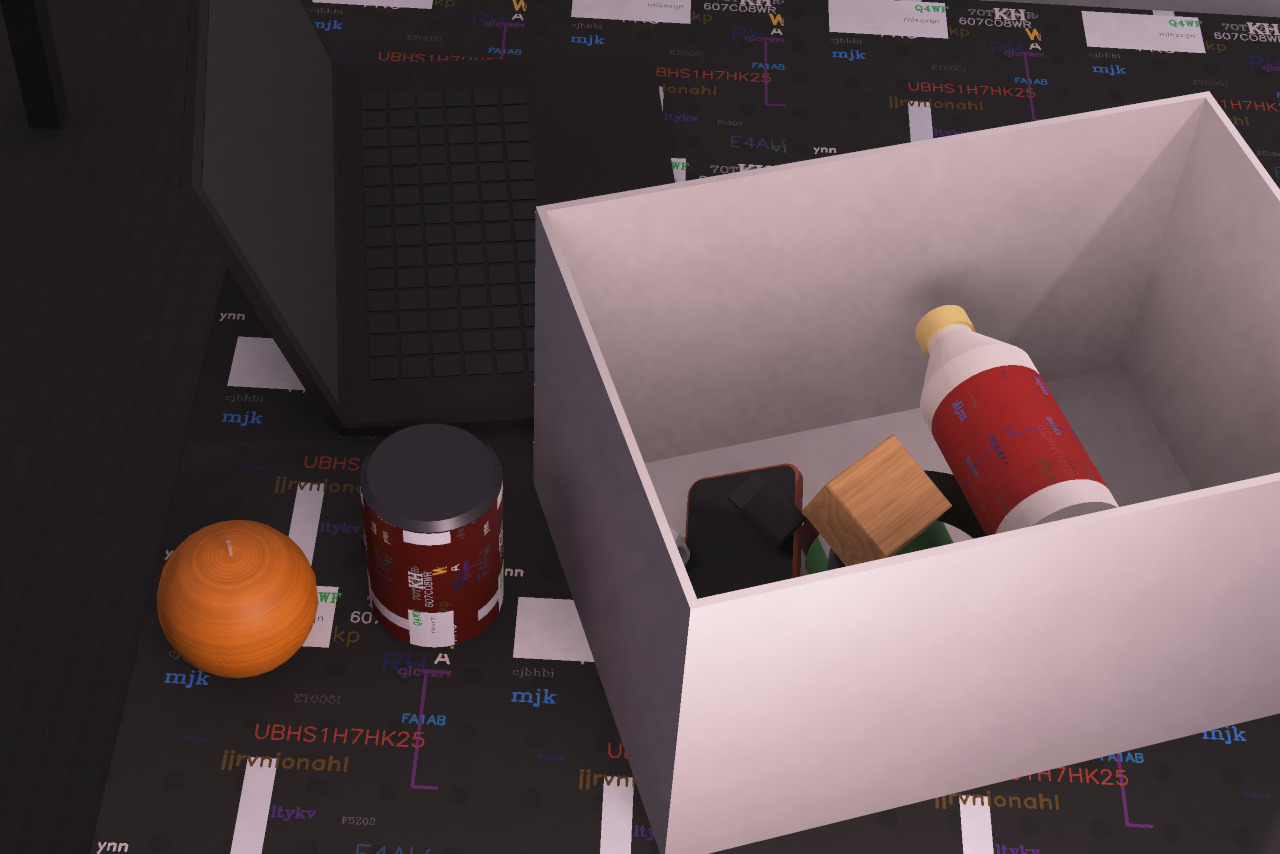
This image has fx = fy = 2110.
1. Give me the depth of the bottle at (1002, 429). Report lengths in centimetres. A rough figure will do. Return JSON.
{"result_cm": 106}
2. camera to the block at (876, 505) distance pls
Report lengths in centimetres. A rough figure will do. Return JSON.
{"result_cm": 103}
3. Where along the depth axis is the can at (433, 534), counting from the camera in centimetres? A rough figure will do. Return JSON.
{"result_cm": 108}
